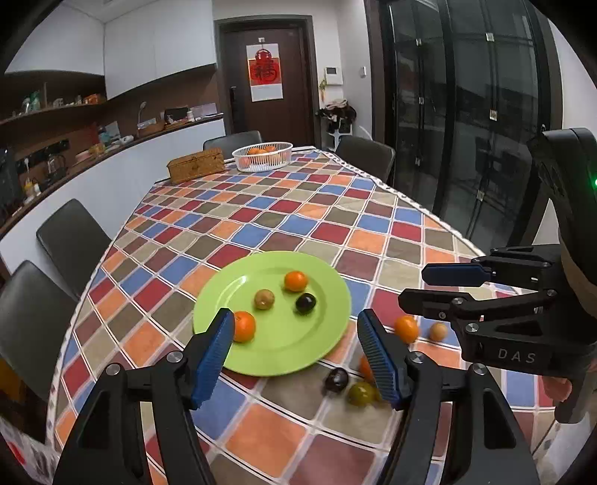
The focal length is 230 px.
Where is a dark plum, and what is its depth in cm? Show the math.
Location: (306, 303)
Edge pixels: (299, 313), (311, 294)
Size in pixels = sqrt((311 - 299)**2 + (313 - 294)**2) = 22 px
True size ~ 3.0 cm
Depth = focal length * true size / size in pixels = 230 * 3.0 / 22 = 31.4 cm
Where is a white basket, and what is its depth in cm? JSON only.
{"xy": [262, 156], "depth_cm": 83.0}
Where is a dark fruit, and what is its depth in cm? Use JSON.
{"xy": [336, 379], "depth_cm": 21.3}
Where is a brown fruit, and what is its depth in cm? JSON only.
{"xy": [264, 298], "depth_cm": 30.6}
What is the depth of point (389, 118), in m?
1.631
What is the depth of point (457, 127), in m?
1.002
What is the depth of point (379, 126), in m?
1.697
